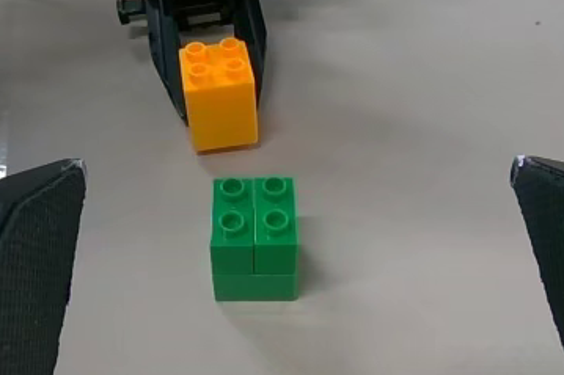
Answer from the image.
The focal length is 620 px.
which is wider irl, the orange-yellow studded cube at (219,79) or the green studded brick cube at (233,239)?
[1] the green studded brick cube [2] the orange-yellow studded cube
2
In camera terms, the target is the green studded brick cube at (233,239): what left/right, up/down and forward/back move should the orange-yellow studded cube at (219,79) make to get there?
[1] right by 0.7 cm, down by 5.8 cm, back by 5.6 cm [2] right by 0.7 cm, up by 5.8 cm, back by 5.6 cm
1
